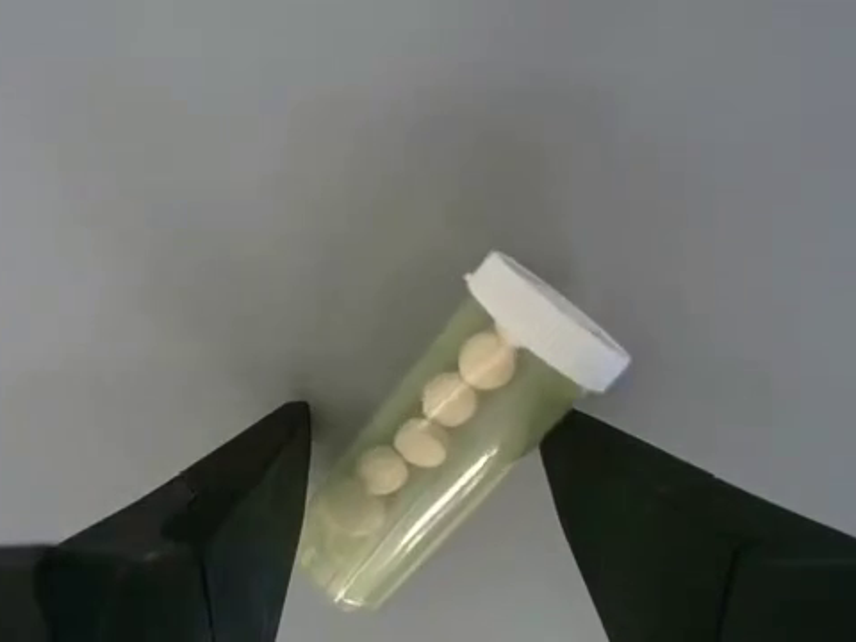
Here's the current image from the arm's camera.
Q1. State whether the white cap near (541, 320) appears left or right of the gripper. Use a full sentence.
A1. To reach the white cap near (541, 320), the hand has to go right.

